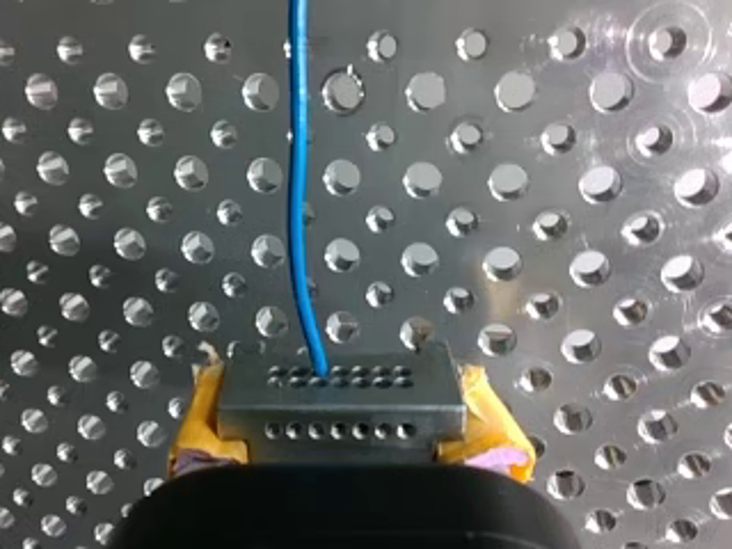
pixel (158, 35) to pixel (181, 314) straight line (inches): 2.9
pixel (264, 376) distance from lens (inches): 4.5
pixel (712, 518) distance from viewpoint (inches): 7.1
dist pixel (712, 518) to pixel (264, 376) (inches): 5.2
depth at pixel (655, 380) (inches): 6.8
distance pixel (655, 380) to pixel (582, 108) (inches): 2.7
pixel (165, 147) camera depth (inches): 6.9
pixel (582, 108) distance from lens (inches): 6.2
